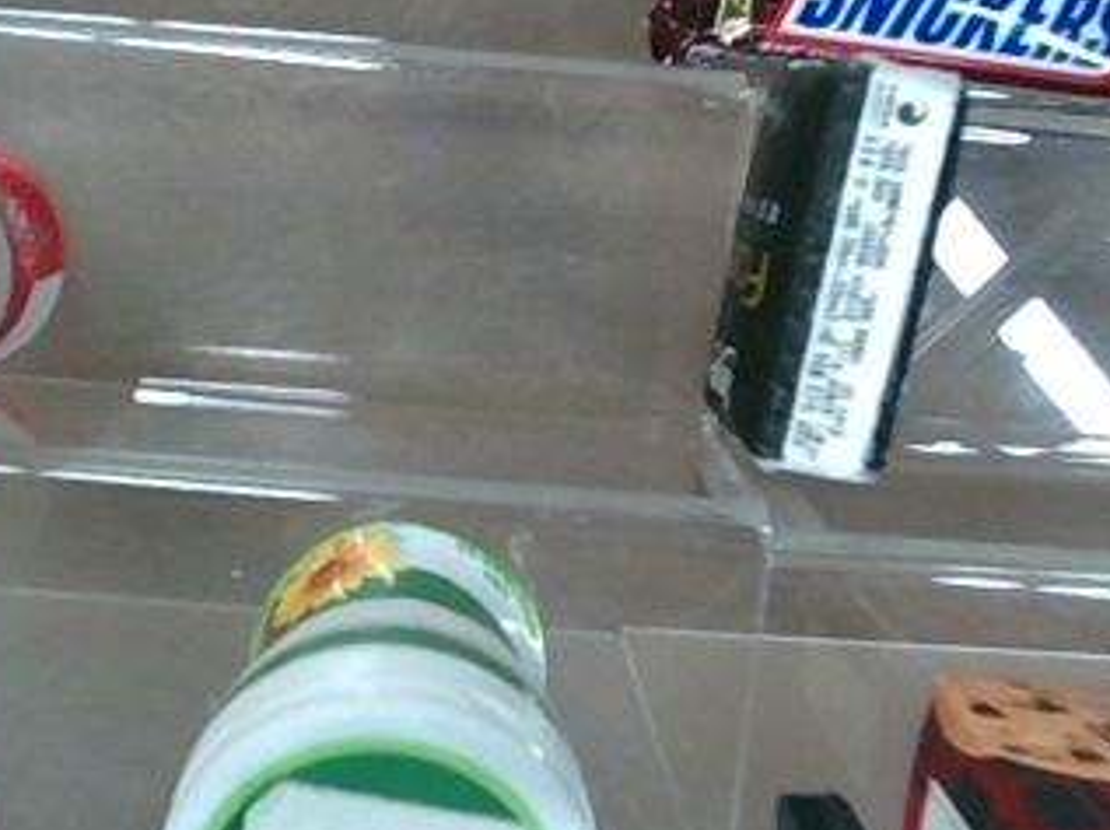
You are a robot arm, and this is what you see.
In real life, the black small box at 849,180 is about 2.9 in long.
